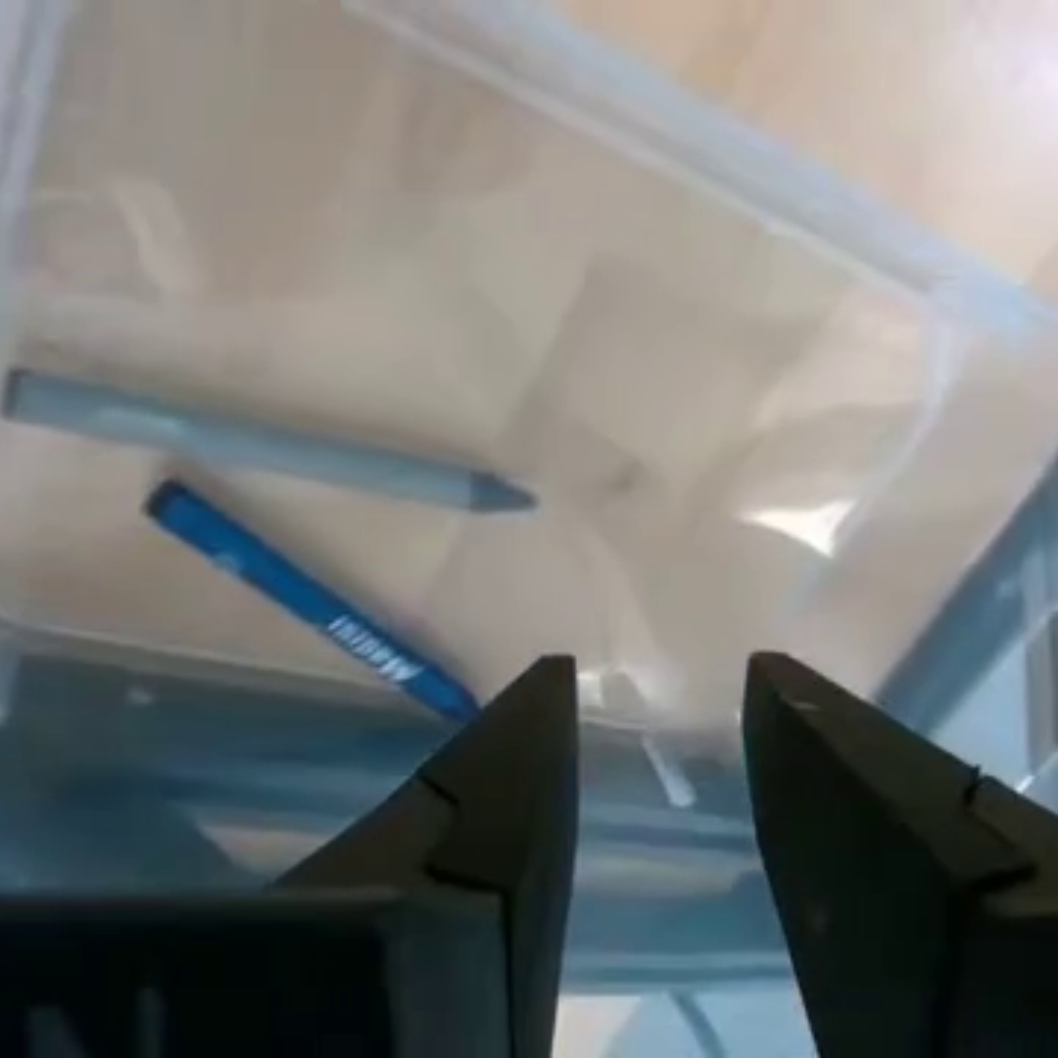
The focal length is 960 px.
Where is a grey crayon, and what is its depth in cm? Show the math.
Pixel: (104, 412)
Edge pixels: (3, 391), (534, 507)
Size in the image = sqrt((534 - 3)^2 + (507 - 391)^2) = 544 px
Actual size ≈ 9.5 cm
Distance from the camera = focal length * actual size / size in the image = 960 * 9.5 / 544 = 16.8 cm
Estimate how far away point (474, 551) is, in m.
0.20
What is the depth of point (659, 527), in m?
0.21
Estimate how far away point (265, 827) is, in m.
0.19
